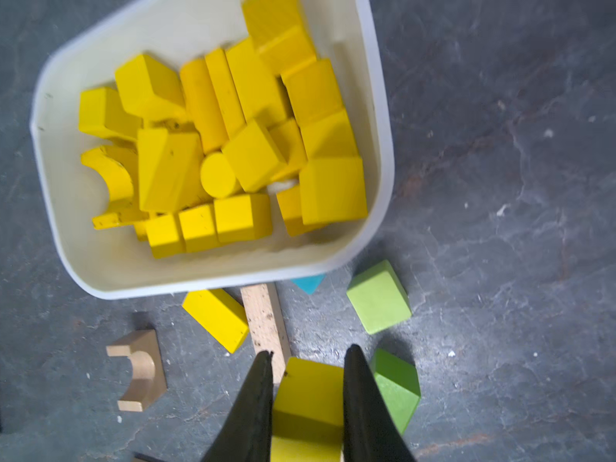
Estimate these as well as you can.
> The heaped yellow building blocks width (inches)?
Around 1.4 inches.
> What's the camera depth reading for the green block at <394, 392> (inches)?
Around 6.4 inches.
> I'd like to know the distance between the loose yellow bar at <216, 318> and the counter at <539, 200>. In inches, please.
Around 9.5 inches.
